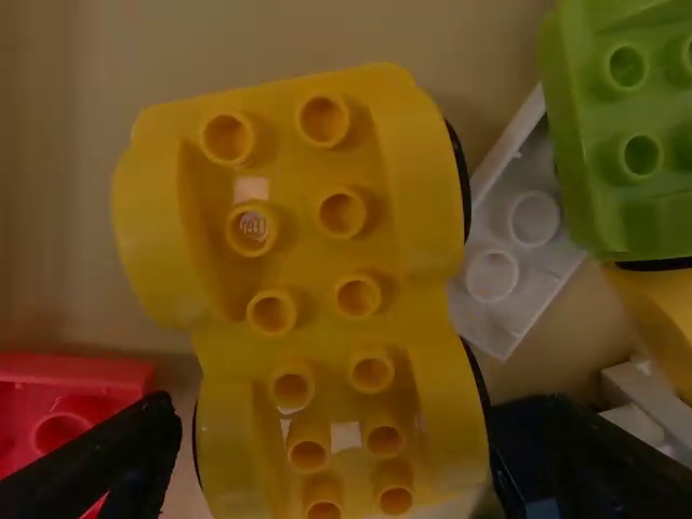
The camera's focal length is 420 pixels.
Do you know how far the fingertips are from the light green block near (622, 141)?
About 0.076 m.
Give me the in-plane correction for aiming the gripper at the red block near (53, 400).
Left 0.065 m, up 0.007 m.
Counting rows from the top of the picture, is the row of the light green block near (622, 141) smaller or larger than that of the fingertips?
Smaller.
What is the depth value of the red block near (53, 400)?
About 0.089 m.
